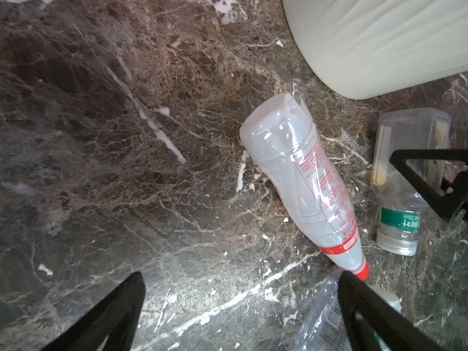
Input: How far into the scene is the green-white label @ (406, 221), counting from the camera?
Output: About 9.0 in from the camera.
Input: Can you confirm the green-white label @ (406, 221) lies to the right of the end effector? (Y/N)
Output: Y
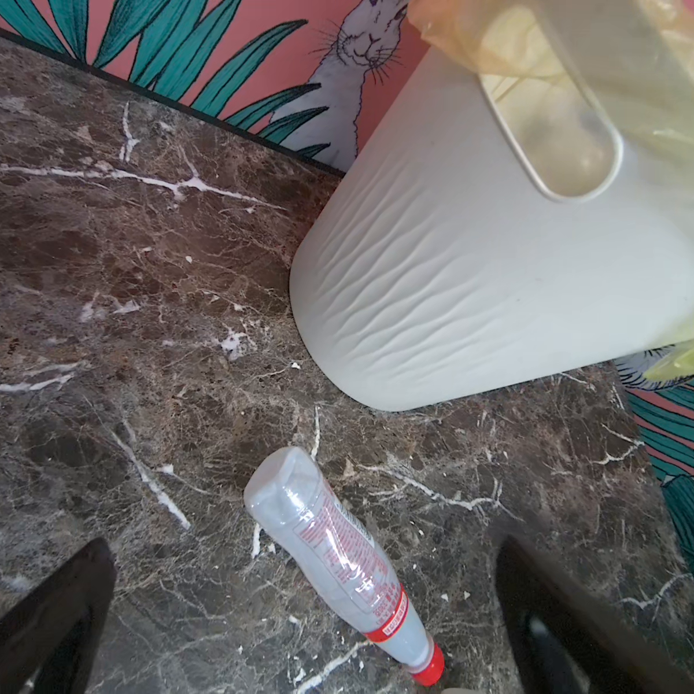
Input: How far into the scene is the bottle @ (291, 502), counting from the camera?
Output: About 10.1 in from the camera.
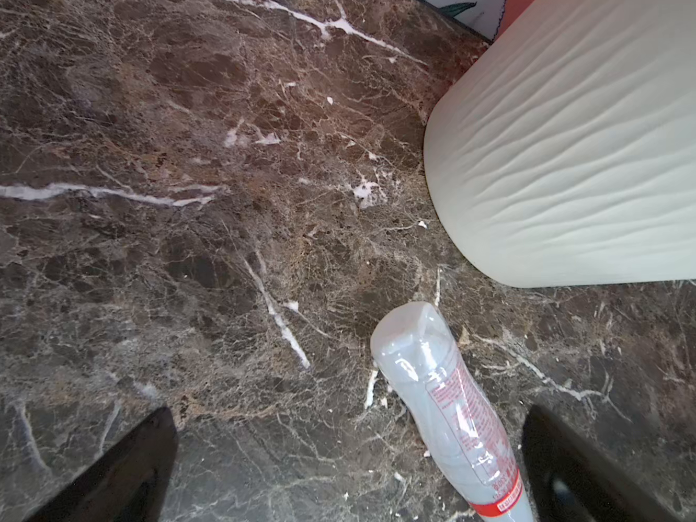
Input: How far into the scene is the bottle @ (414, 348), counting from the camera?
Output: About 8.6 in from the camera.
